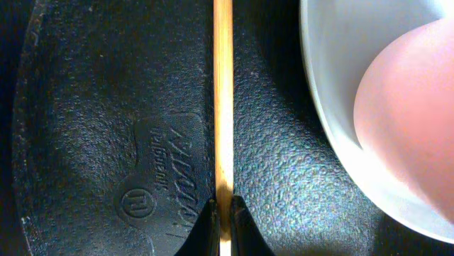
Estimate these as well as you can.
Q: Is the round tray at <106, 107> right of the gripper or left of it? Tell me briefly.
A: Relative to the end effector, the round tray at <106, 107> falls on the left.
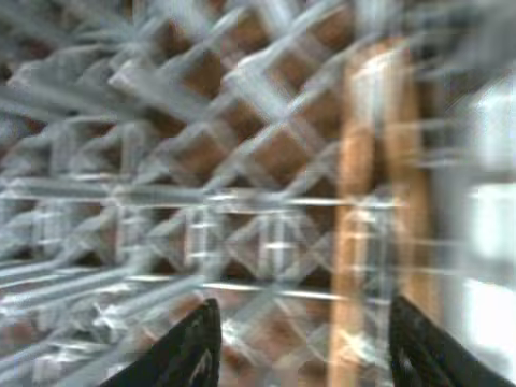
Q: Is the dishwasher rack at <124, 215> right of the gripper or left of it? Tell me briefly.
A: Relative to the end effector, the dishwasher rack at <124, 215> falls on the left.
